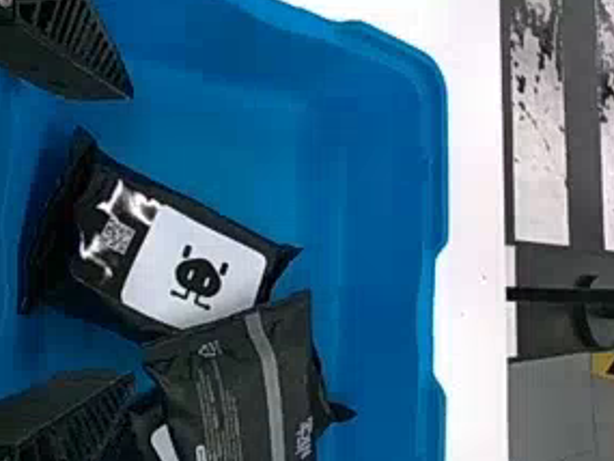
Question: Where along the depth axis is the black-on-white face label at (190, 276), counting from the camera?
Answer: approx. 0.236 metres

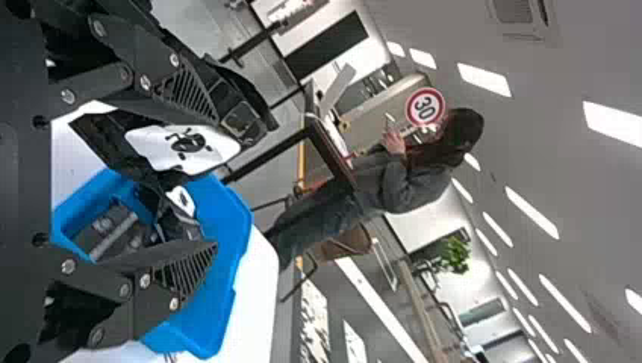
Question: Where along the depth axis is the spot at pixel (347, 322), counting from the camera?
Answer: approx. 3.200 metres

